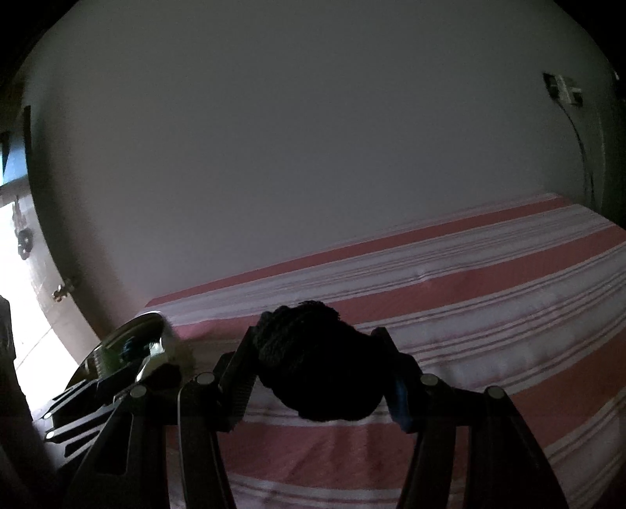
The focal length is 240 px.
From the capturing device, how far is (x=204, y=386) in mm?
71

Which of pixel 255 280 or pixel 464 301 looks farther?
pixel 255 280

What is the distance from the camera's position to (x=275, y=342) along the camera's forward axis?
0.095 metres

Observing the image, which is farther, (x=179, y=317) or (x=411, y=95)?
(x=179, y=317)

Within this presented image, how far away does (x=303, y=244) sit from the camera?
0.466m

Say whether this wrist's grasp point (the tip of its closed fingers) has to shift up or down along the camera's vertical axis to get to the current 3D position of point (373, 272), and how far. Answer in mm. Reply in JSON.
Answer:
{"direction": "up", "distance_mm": 33}

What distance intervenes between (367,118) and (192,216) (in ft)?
1.307

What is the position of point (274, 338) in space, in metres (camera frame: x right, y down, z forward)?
(-0.016, 0.028, 0.096)

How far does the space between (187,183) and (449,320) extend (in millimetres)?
509

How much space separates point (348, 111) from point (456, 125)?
0.190 metres

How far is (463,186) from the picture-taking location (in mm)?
362

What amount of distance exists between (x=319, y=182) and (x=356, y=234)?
0.384ft

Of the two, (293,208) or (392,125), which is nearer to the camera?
(392,125)

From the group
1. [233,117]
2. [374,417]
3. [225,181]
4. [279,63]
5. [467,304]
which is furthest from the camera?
[225,181]

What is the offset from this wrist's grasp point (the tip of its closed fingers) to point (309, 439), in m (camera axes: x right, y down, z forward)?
(-0.005, 0.087, 0.017)

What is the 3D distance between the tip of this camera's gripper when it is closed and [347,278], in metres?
0.207

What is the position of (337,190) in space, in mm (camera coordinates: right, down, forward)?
(39, -137, 406)

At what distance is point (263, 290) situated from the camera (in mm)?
394

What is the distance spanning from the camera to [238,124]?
36.3cm

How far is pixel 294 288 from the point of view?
0.360 metres

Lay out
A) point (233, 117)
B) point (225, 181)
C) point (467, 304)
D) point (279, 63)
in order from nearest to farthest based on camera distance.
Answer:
point (467, 304), point (279, 63), point (233, 117), point (225, 181)

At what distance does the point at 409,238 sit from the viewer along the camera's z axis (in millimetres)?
367

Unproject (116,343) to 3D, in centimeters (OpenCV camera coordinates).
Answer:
(-34.3, 12.7, 30.0)

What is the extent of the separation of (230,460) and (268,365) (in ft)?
0.438

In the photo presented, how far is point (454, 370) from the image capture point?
0.493ft

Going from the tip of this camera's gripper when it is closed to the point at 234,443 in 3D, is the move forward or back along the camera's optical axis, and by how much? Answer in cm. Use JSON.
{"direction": "forward", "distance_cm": 2.6}

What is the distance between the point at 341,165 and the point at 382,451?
394 mm
